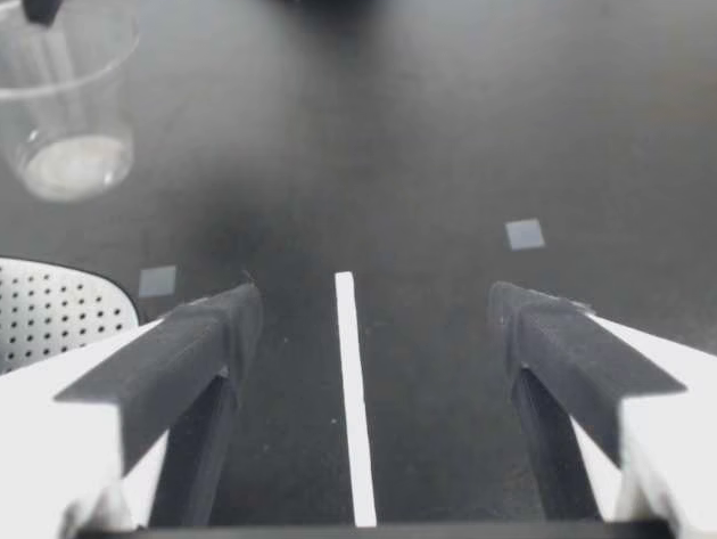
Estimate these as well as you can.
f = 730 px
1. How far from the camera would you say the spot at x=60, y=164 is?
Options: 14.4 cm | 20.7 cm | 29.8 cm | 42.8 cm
42.8 cm
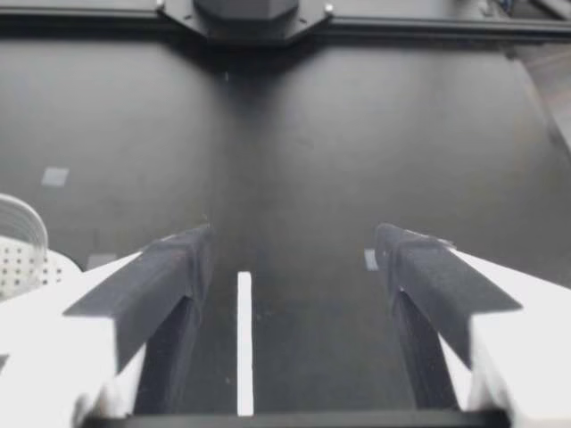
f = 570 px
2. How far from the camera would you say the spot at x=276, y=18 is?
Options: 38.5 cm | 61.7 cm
61.7 cm
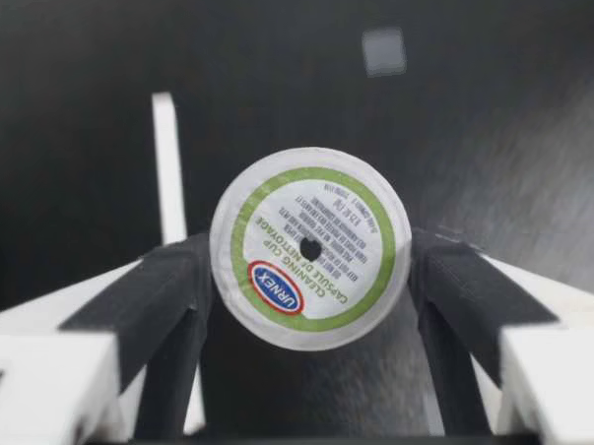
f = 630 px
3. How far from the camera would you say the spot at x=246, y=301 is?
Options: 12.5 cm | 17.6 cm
12.5 cm
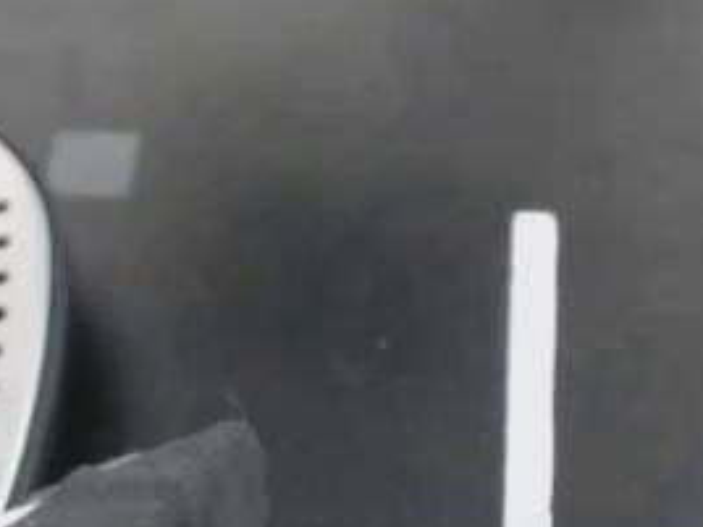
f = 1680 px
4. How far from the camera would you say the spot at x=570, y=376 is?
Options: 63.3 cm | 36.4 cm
36.4 cm
